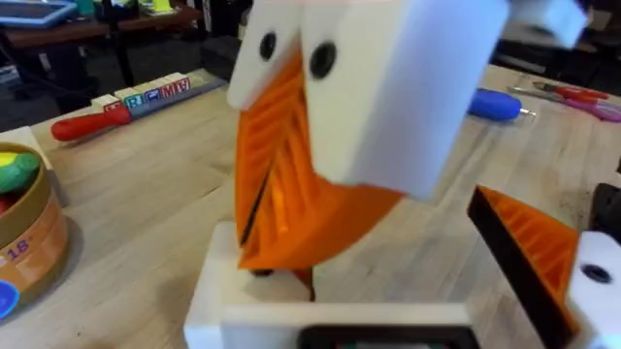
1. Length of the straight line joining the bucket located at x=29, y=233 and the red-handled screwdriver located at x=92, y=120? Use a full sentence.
A straight line from the bucket located at x=29, y=233 to the red-handled screwdriver located at x=92, y=120 would be 10.9 inches long.
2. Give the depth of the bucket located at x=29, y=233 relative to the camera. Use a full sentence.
The camera sees the bucket located at x=29, y=233 at a depth of 10.7 inches.
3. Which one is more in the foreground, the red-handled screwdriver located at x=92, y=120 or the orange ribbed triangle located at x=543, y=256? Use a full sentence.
Looking at the red-handled screwdriver located at x=92, y=120 and the orange ribbed triangle located at x=543, y=256, what sits nearer the lens is the orange ribbed triangle.
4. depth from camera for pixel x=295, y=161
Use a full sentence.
Relative to the camera, pixel x=295, y=161 sits at a depth of 4.9 inches.
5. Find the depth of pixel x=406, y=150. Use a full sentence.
The camera sees pixel x=406, y=150 at a depth of 3.8 inches.
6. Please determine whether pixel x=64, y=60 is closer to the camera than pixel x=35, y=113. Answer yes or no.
Yes
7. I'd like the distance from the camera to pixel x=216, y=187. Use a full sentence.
The distance from the camera to pixel x=216, y=187 is 17.3 inches.
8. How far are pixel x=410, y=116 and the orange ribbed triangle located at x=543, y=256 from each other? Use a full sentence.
The distance separating pixel x=410, y=116 and the orange ribbed triangle located at x=543, y=256 is roughly 2.2 inches.
